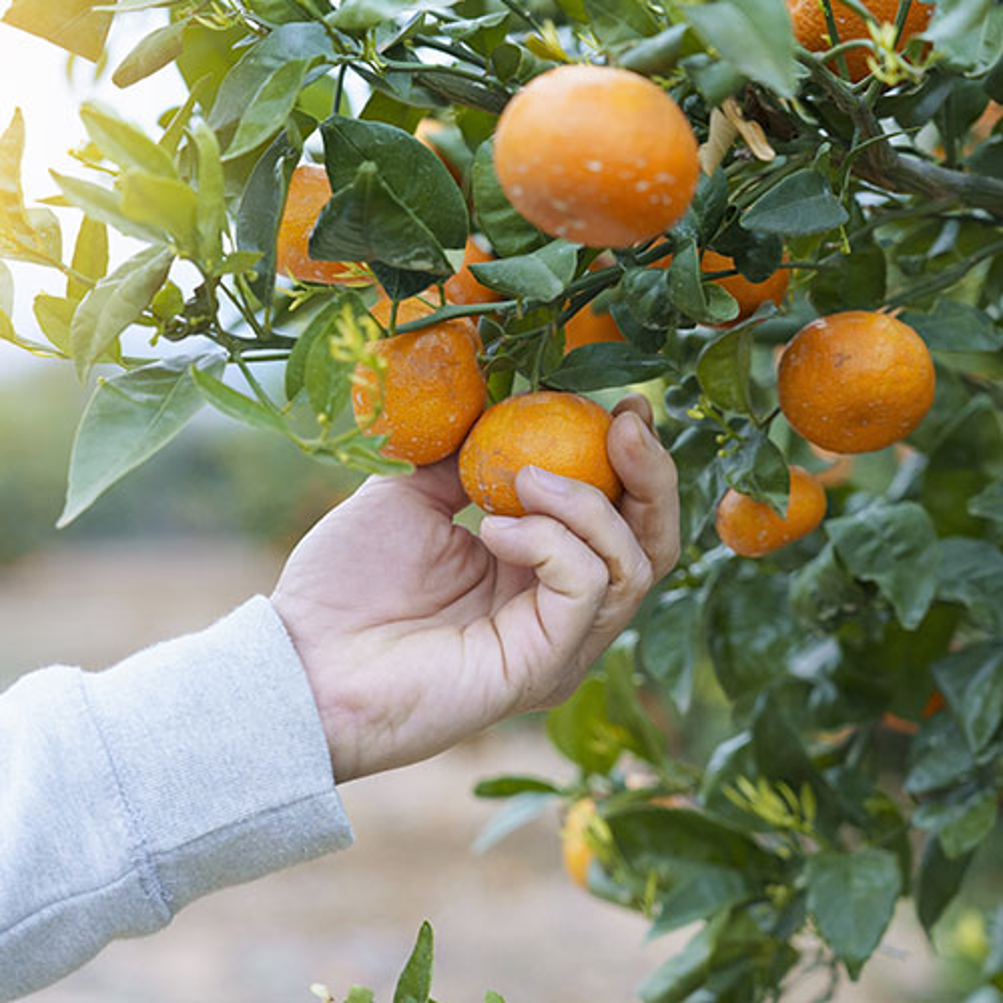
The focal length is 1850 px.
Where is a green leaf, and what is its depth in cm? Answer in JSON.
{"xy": [131, 424], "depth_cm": 63.5}
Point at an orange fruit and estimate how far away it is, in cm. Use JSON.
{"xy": [596, 155], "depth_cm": 56.2}
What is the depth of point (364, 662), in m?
0.805
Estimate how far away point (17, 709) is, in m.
0.794
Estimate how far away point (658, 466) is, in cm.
75.1
